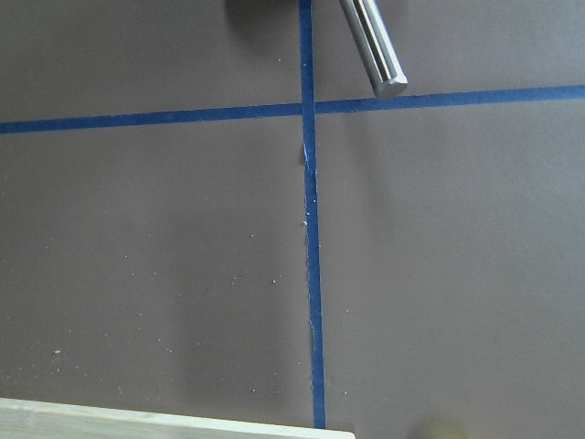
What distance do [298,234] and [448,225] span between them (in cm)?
12.2

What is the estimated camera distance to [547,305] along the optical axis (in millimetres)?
336

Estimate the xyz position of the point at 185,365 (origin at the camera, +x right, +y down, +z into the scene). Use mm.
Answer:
(-94, 127, 366)

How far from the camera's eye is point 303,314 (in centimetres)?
35.5

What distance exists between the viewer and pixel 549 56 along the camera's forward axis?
1.091ft

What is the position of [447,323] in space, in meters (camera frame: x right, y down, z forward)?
(0.125, 0.085, 0.343)

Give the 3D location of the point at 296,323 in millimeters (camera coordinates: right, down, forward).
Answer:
(2, 88, 355)

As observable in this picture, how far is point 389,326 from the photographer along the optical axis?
0.35 metres

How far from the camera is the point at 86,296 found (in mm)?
374

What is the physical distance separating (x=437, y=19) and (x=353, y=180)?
0.14 meters

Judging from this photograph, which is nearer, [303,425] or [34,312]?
[303,425]

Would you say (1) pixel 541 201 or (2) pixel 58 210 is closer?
(1) pixel 541 201

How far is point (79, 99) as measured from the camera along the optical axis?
37.1 centimetres

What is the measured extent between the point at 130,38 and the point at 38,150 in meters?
0.13

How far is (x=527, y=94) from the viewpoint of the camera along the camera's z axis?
33.5 centimetres

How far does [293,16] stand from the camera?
35.2cm

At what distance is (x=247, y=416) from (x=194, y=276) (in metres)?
0.13

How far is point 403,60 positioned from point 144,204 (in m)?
0.25

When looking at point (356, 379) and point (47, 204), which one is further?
point (47, 204)

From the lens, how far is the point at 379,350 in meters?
0.35

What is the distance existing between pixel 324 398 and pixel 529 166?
252 mm
